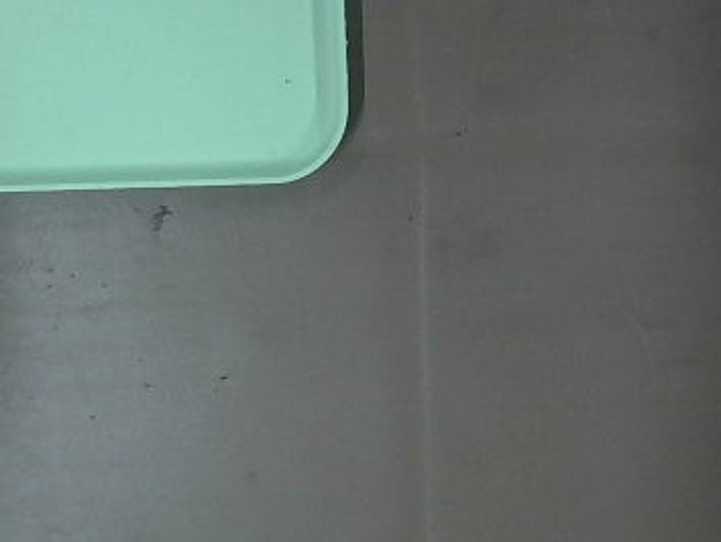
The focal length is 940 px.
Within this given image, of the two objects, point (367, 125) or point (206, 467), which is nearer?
point (367, 125)

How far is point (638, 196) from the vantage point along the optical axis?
1.439 feet

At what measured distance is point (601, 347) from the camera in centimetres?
45.3

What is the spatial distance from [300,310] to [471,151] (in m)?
0.110

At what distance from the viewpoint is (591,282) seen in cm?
44.7

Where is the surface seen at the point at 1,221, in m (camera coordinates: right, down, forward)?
(-0.166, -0.023, 0.441)

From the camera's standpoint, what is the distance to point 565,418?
1.511 ft

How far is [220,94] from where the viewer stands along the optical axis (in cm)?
42.9

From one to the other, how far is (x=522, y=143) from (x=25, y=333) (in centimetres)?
25.1

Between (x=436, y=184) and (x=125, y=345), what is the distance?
167 mm

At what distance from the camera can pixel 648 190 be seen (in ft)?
1.437

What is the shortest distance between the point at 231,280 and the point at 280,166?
59 millimetres

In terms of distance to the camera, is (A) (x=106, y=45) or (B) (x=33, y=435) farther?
(B) (x=33, y=435)

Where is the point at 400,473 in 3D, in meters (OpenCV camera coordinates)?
(0.020, 0.101, 0.466)

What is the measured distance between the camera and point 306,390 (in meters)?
0.457

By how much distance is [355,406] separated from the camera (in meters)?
0.459

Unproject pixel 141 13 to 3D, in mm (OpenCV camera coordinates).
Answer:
(-97, -114, 422)

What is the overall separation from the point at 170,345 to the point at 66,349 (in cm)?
4.9

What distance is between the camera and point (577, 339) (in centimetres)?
45.3

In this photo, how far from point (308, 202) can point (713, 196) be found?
0.190 m

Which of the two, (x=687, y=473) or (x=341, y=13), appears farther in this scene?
(x=687, y=473)
